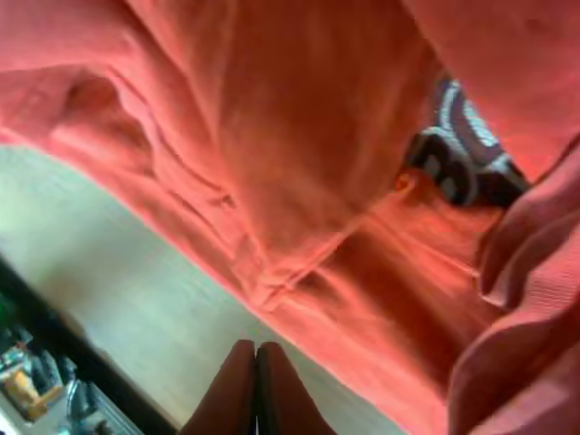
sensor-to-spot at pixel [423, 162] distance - 4 in
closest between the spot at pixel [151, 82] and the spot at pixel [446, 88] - the spot at pixel [446, 88]
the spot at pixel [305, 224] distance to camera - 4 in
